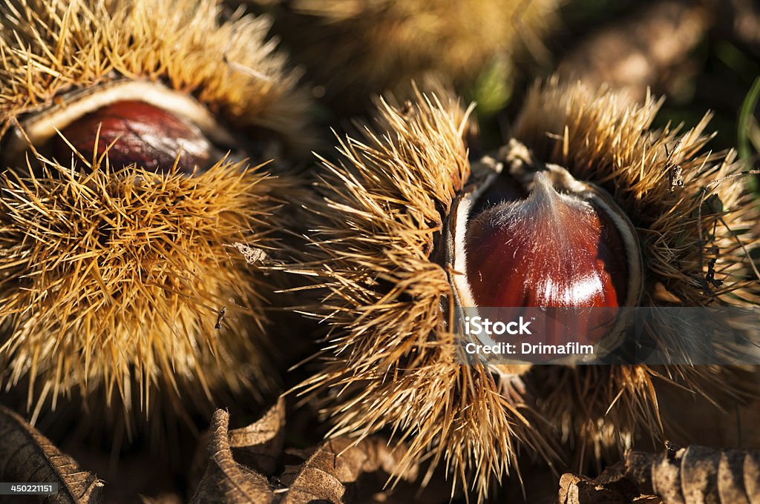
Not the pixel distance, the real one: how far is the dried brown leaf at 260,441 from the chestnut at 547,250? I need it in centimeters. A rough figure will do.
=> 6 cm
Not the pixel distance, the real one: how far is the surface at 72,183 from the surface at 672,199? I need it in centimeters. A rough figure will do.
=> 9 cm
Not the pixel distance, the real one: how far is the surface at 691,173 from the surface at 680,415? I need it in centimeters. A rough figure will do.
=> 4 cm
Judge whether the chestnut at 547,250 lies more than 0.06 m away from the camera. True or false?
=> true
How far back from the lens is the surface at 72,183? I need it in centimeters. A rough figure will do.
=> 12 cm
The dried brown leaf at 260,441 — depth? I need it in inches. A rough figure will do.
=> 5 in
